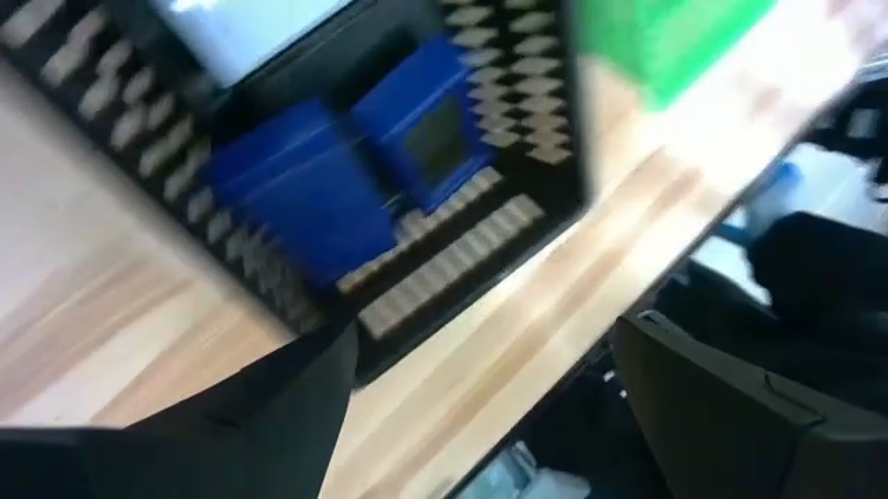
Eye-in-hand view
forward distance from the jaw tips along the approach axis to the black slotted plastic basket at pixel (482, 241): 55 mm
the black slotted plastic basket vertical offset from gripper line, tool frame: up 5 mm
